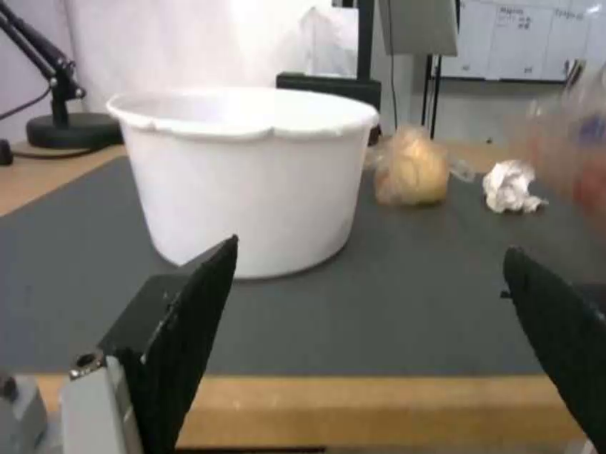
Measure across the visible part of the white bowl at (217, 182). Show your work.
Physical size ~ 18.0 cm
Edge pixels: (136, 182), (359, 182)
Size in the image = 359 - 136 = 223 px
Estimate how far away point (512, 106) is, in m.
2.987
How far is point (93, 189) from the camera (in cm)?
41.9
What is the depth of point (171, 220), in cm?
26.3
